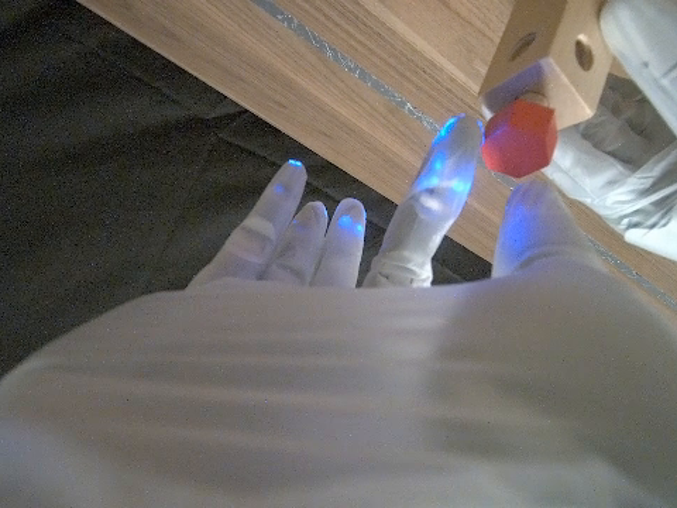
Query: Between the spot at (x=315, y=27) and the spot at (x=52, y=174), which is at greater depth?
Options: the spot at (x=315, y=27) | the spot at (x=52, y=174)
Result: the spot at (x=52, y=174)
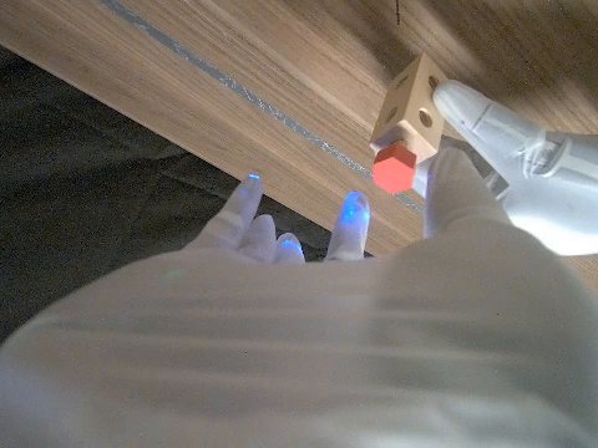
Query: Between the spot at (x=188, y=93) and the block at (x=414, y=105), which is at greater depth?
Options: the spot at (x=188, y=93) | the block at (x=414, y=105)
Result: the spot at (x=188, y=93)
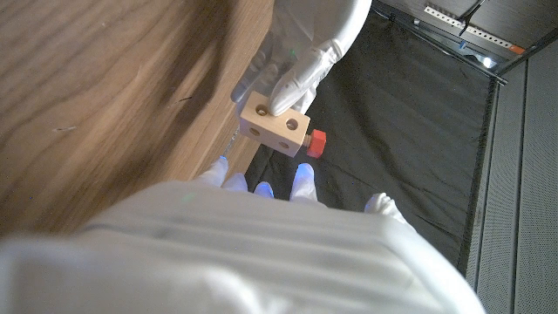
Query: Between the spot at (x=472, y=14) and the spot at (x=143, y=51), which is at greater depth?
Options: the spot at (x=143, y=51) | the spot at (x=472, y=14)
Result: the spot at (x=472, y=14)
